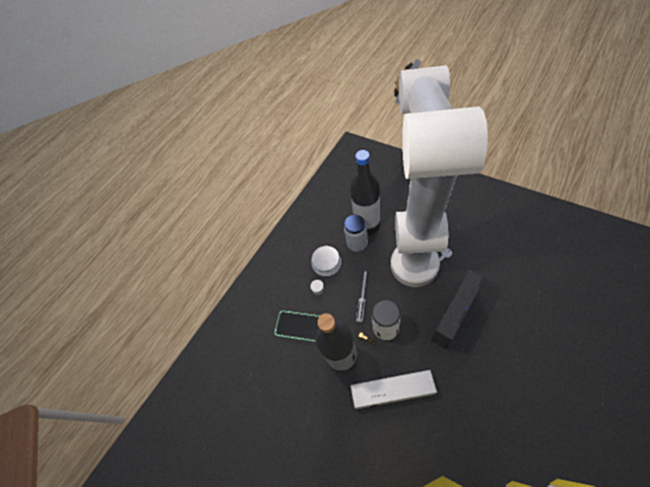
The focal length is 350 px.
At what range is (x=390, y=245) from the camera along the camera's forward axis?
1.019 m

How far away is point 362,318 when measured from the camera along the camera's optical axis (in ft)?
2.979

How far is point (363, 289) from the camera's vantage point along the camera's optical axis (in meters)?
0.949

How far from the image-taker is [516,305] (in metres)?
0.883

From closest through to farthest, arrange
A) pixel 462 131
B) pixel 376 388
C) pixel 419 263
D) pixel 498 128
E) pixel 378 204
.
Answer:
pixel 462 131 → pixel 376 388 → pixel 419 263 → pixel 378 204 → pixel 498 128

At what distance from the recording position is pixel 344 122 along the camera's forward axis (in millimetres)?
2171

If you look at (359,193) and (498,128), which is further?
(498,128)

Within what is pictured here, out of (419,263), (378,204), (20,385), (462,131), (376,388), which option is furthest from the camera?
(20,385)

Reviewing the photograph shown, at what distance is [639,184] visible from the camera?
5.485ft

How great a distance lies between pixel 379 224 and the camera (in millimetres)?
1033

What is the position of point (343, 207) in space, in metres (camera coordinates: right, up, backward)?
(0.060, 0.114, -1.109)

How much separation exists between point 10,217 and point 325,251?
2296 millimetres

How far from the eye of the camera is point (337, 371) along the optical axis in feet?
2.806

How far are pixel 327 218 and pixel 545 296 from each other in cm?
62.7

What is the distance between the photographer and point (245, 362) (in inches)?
35.84

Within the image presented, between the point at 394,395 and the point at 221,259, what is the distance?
1.254m

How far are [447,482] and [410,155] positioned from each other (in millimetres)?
592

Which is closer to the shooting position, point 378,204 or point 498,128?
point 378,204

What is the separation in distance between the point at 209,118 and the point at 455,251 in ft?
6.601

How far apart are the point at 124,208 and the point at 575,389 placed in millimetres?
2243

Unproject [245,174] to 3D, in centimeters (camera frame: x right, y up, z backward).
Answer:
(-47.3, 41.3, -207.6)

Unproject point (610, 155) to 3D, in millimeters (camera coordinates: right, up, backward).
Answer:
(1449, 445, -1773)
